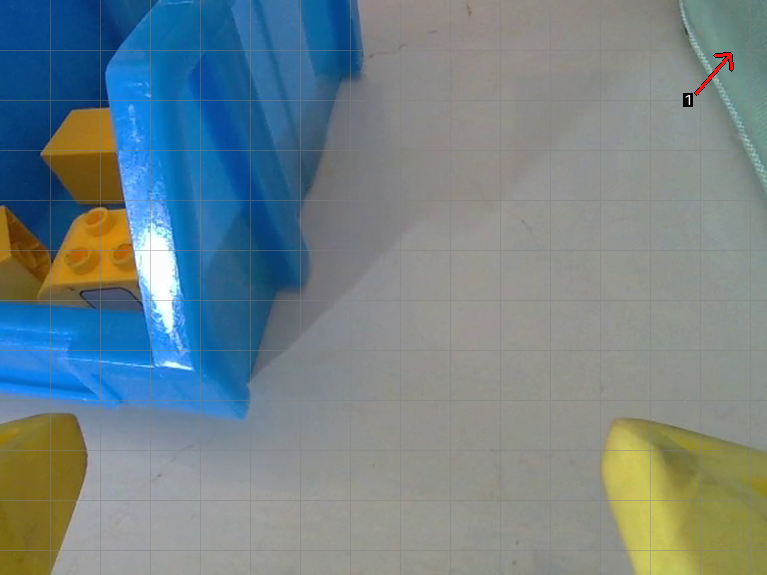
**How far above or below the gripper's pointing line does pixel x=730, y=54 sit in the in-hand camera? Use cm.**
up: 5.1

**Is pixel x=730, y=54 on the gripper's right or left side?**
right

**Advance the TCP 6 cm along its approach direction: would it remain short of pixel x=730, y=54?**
yes

